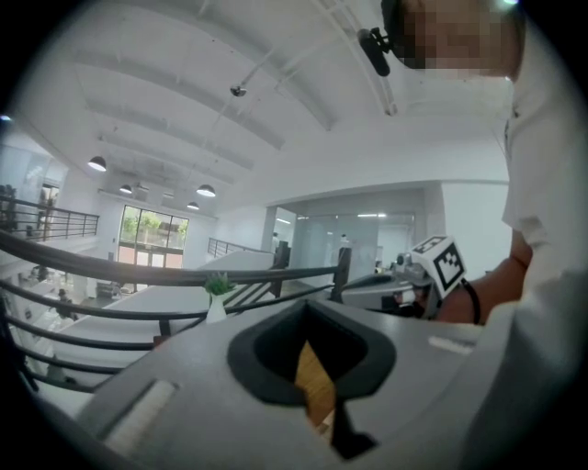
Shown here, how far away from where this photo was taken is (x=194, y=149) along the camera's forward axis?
3406 millimetres

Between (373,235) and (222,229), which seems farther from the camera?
(222,229)

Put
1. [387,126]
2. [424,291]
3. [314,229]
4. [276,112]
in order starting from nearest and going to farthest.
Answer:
[424,291] < [387,126] < [276,112] < [314,229]

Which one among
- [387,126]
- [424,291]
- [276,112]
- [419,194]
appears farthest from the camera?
[419,194]

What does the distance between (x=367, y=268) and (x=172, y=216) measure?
8582mm

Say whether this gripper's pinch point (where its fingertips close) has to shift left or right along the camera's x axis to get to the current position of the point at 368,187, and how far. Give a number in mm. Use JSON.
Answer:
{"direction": "right", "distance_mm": 1055}

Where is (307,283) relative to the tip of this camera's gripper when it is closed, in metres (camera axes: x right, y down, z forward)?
(0.265, 1.758, 4.736)

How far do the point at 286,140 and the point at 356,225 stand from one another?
3.25 meters

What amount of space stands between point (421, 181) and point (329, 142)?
188.0 cm

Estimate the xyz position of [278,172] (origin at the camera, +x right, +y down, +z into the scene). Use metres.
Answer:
(-0.551, -1.616, 3.453)

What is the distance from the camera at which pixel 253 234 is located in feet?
14.02

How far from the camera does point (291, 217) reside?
5454mm

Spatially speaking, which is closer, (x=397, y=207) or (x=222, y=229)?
(x=397, y=207)

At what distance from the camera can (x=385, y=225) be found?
3.79 m

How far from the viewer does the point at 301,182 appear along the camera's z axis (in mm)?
2822

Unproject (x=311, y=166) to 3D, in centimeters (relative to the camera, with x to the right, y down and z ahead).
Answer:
(25.1, -138.9, 271.0)

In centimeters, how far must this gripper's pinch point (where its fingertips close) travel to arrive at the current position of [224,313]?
71.3

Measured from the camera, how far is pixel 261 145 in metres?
3.52

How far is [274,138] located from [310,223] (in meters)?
3.19

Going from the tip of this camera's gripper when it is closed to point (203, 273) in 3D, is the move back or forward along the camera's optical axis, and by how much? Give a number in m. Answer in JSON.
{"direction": "forward", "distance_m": 0.507}

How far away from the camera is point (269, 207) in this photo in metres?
4.14

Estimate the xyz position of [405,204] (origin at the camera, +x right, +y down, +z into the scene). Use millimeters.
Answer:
(2922, -806, 3255)

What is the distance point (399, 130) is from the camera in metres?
1.61

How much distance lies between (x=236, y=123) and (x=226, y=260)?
310.2 cm

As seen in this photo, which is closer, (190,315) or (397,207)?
(190,315)

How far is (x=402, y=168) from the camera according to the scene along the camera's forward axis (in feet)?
5.16

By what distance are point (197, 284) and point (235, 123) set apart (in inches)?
147.64
